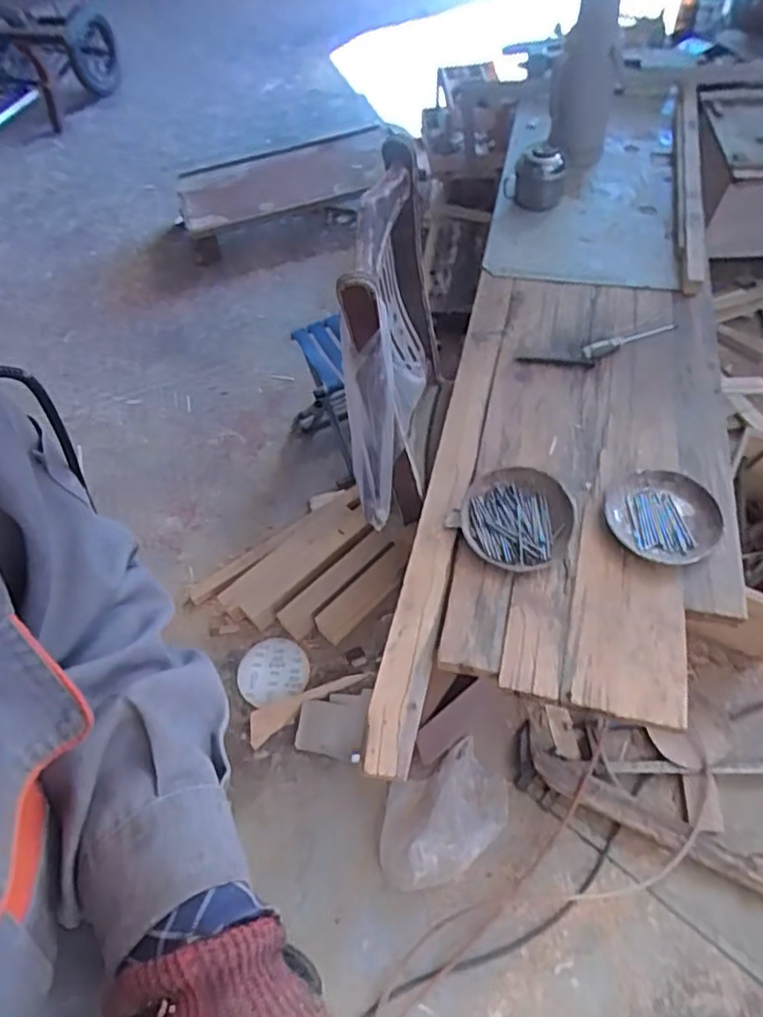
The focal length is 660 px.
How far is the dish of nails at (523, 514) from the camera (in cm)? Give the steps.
Endpoints: (458, 516), (574, 516)
Actual size ≈ 20.7 cm
Size in pixels = 574 - 458 = 116 px
Distance = focal length * actual size / size in pixels = 660 * 20.7 / 116 = 117.8 cm
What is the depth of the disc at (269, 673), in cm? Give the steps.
Endpoints: (236, 673), (310, 673)
Actual size ≈ 17.2 cm
Size in pixels = 310 - 236 = 74 px
Distance = focal length * actual size / size in pixels = 660 * 17.2 / 74 = 153.4 cm
